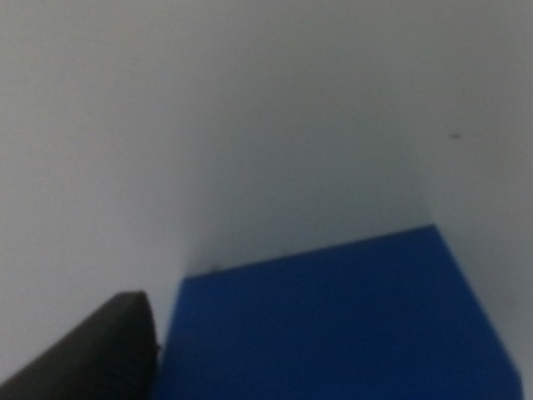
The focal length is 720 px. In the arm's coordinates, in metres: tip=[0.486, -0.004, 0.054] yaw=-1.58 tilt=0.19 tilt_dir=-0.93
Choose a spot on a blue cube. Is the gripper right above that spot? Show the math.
Blue cube: at (326, 340)
Where the gripper would land: (375, 345)
Offset right in the image ≈ -0.008 m
Offset up in the image ≈ 0.001 m
Image right, in the arm's axes = (cos(yaw), sin(yaw)) = (cos(-1.58), sin(-1.58)) = (-0.009, -1.000)
Image up, in the arm's axes = (-sin(yaw), cos(yaw)) = (1.000, -0.009)
Move = offset right × image right + offset up × image up = -0.008 × (-0.009, -1.000) + 0.001 × (1.000, -0.009) = (0.001, 0.008) m
Target = tip + move = (0.486, -0.004) + (0.001, 0.008) = (0.487, 0.004) m
Length of the move = √(0.001² + 0.008²) = 0.008 m
Lined up (within 0.02 m)? 0.008 < 0.02, so yes
